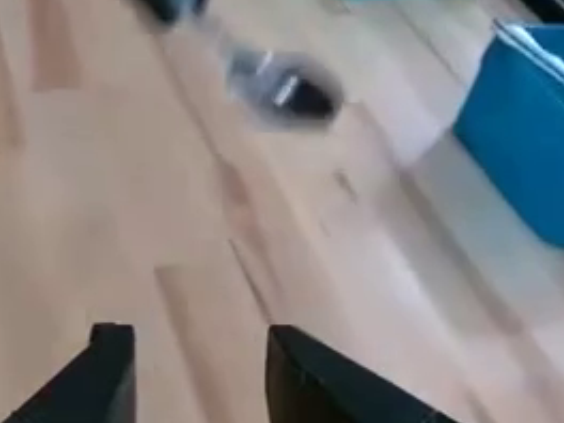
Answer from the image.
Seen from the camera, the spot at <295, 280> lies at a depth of 343 mm.
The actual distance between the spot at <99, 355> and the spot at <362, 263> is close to 284 mm.
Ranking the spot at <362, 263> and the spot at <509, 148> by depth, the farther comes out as the spot at <509, 148>.
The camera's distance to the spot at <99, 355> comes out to 89 mm.
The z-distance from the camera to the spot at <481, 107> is 452 mm.
